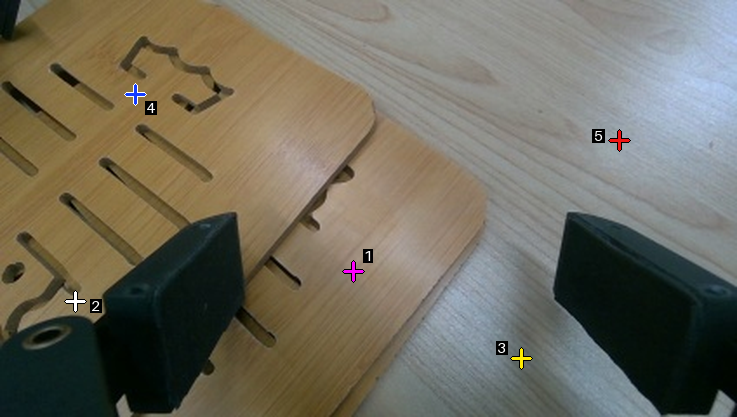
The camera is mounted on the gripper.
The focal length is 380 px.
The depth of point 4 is 13.0 cm.
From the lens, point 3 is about 9.9 cm away.
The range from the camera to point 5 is 12.5 cm.
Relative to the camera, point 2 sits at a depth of 9.2 cm.
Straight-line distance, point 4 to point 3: 14.8 cm.
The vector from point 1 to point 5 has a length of 9.9 cm.
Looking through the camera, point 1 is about 10.2 cm away.
